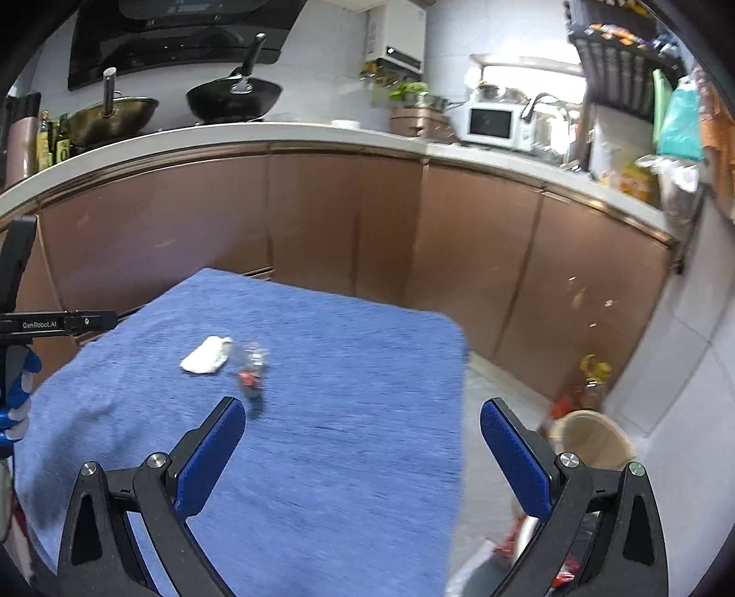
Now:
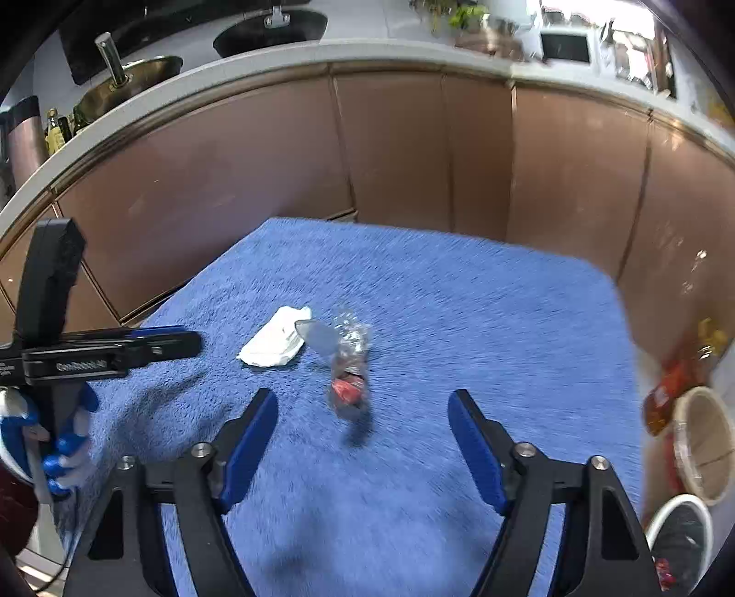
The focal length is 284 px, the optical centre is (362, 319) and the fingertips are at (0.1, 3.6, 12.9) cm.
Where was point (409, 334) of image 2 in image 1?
[293, 359]
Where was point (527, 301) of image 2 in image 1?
[379, 341]
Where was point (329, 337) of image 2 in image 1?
[242, 355]
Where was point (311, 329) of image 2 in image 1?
[232, 348]
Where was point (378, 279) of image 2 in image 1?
[278, 323]
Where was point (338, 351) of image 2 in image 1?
[246, 363]
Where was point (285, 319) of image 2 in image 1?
[213, 343]
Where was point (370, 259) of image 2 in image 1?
[275, 308]
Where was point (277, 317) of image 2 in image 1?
[207, 341]
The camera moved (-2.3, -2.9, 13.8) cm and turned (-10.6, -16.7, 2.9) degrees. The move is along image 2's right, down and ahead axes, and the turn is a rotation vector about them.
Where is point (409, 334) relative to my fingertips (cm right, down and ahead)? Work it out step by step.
In image 1: (293, 359)
Lens distortion: too large to triangulate
Estimated depth ≈ 24.6 cm
Right of the camera = (x - centre x) × depth / focal length = (409 - 362) × 24.6 / 284 = 4.1 cm
Down from the camera = (y - centre y) × depth / focal length = (334 - 319) × 24.6 / 284 = 1.3 cm
Offset = (right, down, depth) - fingertips = (4.1, 1.3, 24.6) - (0.1, 3.6, 12.9) = (4.0, -2.3, 11.7) cm
Is that point where the fingertips would close? no
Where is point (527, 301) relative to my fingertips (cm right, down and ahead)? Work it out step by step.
In image 1: (379, 341)
Lens distortion: too large to triangulate
Estimated depth ≈ 25.1 cm
Right of the camera ≈ 16.6 cm
Down from the camera ≈ -1.9 cm
Offset = (right, down, depth) - fingertips = (16.6, -1.9, 25.1) - (0.1, 3.6, 12.9) = (16.5, -5.5, 12.2) cm
Is that point where the fingertips would close? no
